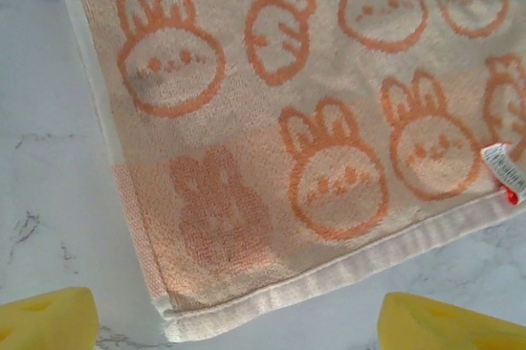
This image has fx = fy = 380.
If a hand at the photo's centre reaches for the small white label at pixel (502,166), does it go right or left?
right
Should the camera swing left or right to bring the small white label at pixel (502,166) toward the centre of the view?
right
